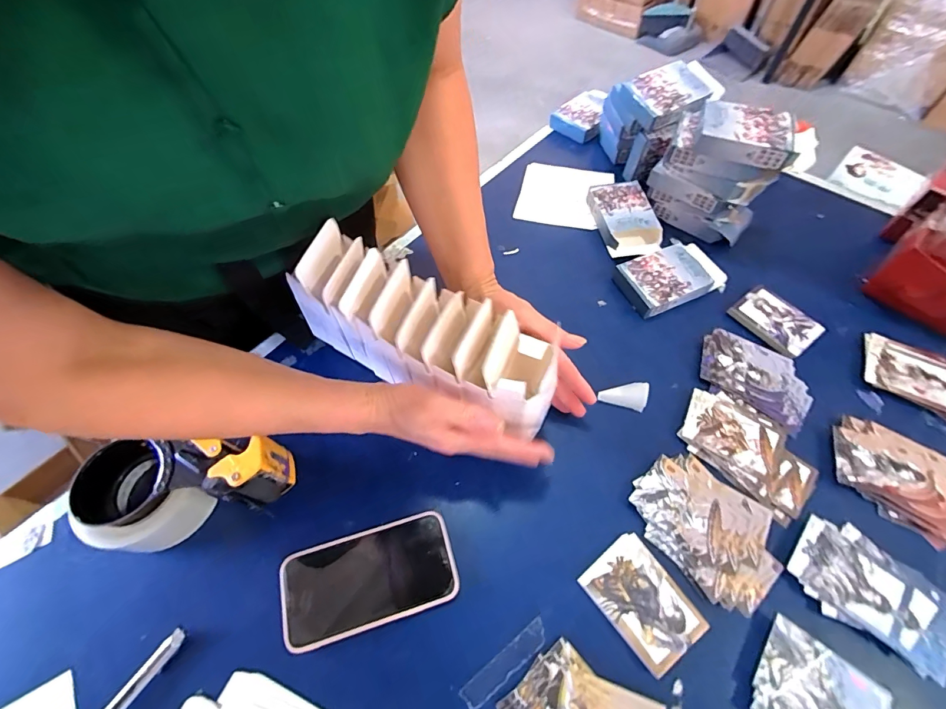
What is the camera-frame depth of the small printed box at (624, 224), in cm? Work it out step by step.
Edge pixels: (608, 183), (642, 254)
Actual span across the view: about 11.4 cm
Apparent span = sqrt((642 - 608)^2 + (254 - 183)^2) = 79 px
Focal length: about 420 px
Depth = focal length * actual span / apparent span = 420 * 11.4 / 79 = 60.6 cm
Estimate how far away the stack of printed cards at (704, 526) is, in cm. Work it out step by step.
Edge pixels: (646, 471), (769, 592)
Actual span across the view: about 16.6 cm
Apparent span = sqrt((769 - 646)^2 + (592 - 471)^2) = 173 px
Depth = focal length * actual span / apparent span = 420 * 16.6 / 173 = 40.3 cm
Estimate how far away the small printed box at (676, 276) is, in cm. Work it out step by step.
Edge pixels: (624, 296), (711, 260)
Actual span across the view: about 12.5 cm
Apparent span = sqrt((711 - 624)^2 + (296 - 260)^2) = 94 px
Depth = focal length * actual span / apparent span = 420 * 12.5 / 94 = 55.9 cm
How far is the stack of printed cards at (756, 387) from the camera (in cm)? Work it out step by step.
Edge pixels: (702, 340), (810, 408)
Actual span across the view: about 14.7 cm
Apparent span = sqrt((810 - 702)^2 + (408 - 340)^2) = 128 px
Depth = focal length * actual span / apparent span = 420 * 14.7 / 128 = 48.2 cm
